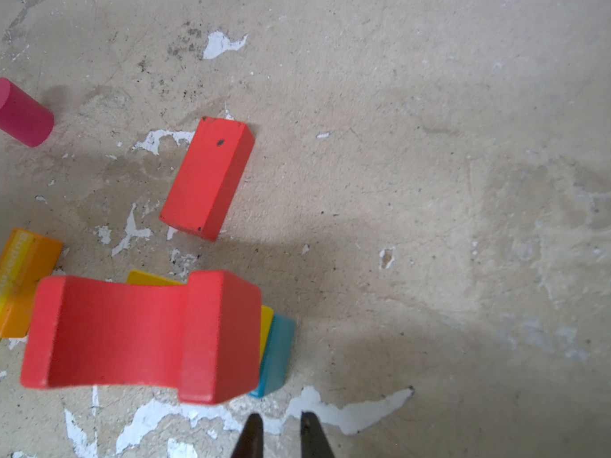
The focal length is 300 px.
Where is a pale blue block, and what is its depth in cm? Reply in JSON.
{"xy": [281, 336], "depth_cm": 12.5}
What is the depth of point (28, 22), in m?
0.27
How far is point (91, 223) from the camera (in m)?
0.19
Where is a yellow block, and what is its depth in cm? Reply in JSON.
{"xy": [32, 252], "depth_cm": 17.7}
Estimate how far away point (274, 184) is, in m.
0.16
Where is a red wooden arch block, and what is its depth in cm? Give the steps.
Location: (112, 333)
Edge pixels: (29, 332), (259, 338)
Size in pixels = √((259 − 29)² + (338 − 332)²) = 230 px
Physical size ≈ 6.5 cm
Distance from the camera = focal length × physical size ÷ size in pixels = 300 × 6.5 ÷ 230 = 8.5 cm
